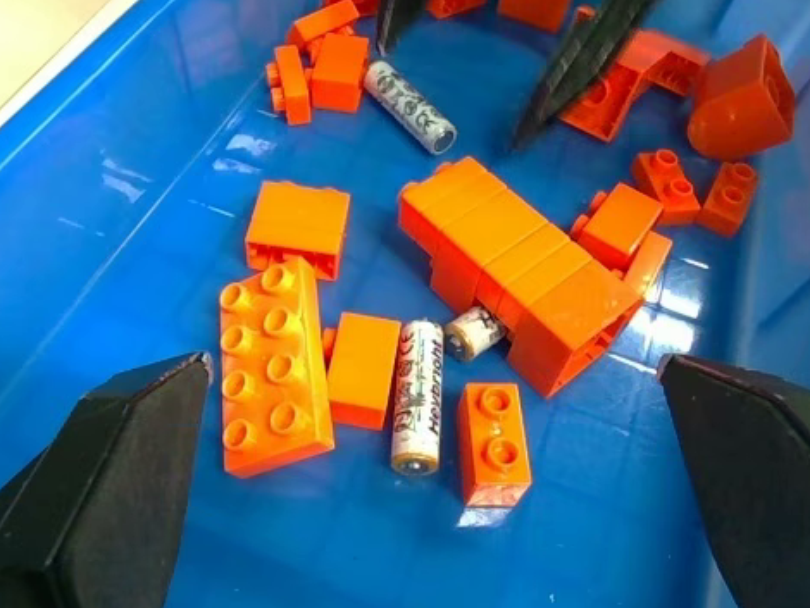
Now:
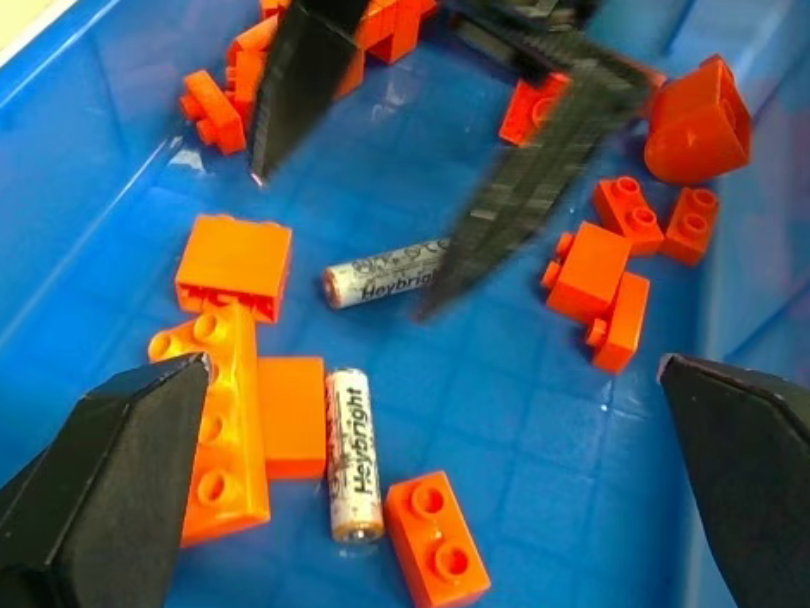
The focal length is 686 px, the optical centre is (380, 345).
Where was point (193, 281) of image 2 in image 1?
[261, 240]
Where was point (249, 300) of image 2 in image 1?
[311, 258]
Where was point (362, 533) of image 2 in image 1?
[418, 464]
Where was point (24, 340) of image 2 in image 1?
[107, 290]
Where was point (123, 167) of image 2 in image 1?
[194, 136]
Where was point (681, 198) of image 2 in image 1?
[720, 173]
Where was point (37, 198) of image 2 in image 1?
[121, 161]
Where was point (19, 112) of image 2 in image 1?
[110, 81]
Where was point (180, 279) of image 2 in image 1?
[249, 239]
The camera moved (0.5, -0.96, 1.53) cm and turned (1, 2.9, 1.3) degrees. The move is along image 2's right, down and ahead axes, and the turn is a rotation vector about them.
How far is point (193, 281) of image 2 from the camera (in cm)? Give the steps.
Same point in image 1: (261, 240)
Lens distortion: small
Corrected for the turn = (261, 240) rotated by (-1, -2.9, -1.3) degrees = (223, 254)
Parallax in x = 223 − 193 = 30 px
Pixels from centre = 223 − 380 = -157 px
Depth = (focal length × move right − pixels from centre × move ahead) ÷ parallax = (686 × 0.5 − (-157) × 1.53) ÷ 30 = (343 − (-240.21)) ÷ 30 = 583.21 ÷ 30 = 19.4 cm
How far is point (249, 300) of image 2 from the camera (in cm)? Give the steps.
Same point in image 1: (311, 258)
Lens distortion: small
Corrected for the turn = (311, 258) rotated by (-1, -2.9, -1.3) degrees = (274, 272)
Parallax in y = 272 − 300 = -28 px
Pixels from centre = 272 − 345 = -73 px
Depth = (focal length × move down − pixels from centre × move ahead) ÷ parallax = (686 × (-0.96) − (-73) × 1.53) ÷ (-28) = (-658.56 − (-111.69)) ÷ (-28) = -546.87 ÷ (-28) = 19.5 cm
